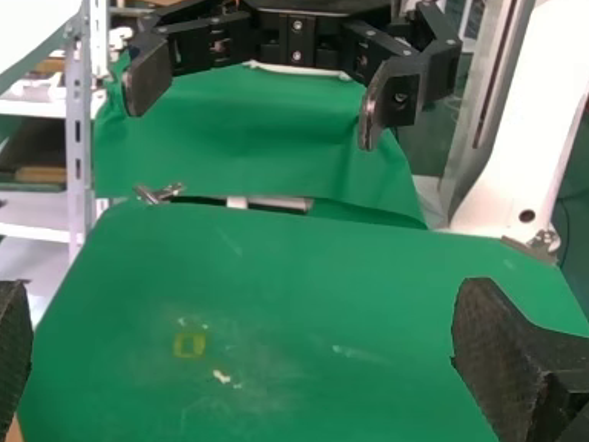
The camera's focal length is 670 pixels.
* **farther object (the spot at (178, 310) | the spot at (517, 226)):** The spot at (517, 226).
* **farther item, the spot at (384, 404) vs the spot at (299, 200):** The spot at (299, 200).
* **the spot at (419, 206) depth (from camera):** 1.37 m.
* **range to the spot at (54, 266):** 1.74 m.
* **the spot at (175, 157) z-depth:** 1.40 m.
